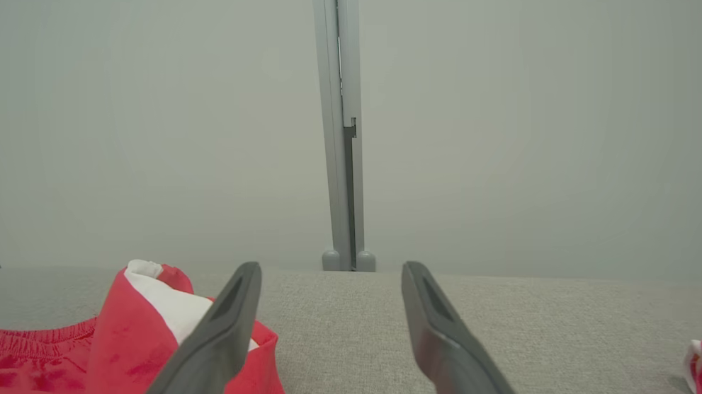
Estimate the camera's range to the spot at pixel (173, 226).

Approximately 0.755 m

Estimate how far from the lens the spot at pixel (31, 80) is.

Approximately 0.683 m

What is the depth value of the spot at pixel (360, 284)?

Approximately 0.368 m

